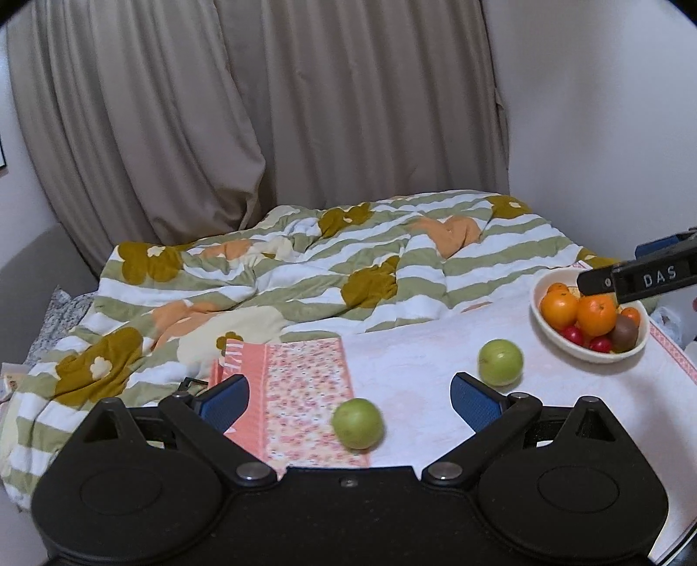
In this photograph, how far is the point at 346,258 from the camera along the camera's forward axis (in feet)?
3.273

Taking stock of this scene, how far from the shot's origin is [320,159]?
53.30 inches

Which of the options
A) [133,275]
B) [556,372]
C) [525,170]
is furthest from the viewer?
[525,170]

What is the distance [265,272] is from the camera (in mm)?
965

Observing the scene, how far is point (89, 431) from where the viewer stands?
67 mm

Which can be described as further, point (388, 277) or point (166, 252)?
point (166, 252)

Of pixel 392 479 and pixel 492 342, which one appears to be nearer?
pixel 392 479

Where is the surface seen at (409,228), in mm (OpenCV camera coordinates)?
(201, -250, 1058)

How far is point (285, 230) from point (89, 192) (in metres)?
0.979

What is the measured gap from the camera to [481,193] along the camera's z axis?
4.215 feet

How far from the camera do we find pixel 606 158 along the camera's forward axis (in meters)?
0.730

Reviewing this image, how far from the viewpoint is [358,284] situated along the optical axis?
33.64 inches

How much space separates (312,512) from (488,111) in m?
1.610

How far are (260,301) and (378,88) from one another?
100.1 centimetres

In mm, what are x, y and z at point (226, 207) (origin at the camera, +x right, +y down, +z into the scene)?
(-533, -416, 1303)

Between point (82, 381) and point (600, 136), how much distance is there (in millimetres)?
1721

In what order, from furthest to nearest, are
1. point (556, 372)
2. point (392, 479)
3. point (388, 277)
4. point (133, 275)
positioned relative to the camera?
point (133, 275) → point (388, 277) → point (556, 372) → point (392, 479)

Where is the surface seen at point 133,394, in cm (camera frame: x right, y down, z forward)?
(-54.1, 23.0, 66.7)

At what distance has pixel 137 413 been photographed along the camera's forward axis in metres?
0.086

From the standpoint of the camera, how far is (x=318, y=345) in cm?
48.8

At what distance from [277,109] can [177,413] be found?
1352 millimetres

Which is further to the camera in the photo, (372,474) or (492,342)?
(492,342)

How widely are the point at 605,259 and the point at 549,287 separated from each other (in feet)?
1.274
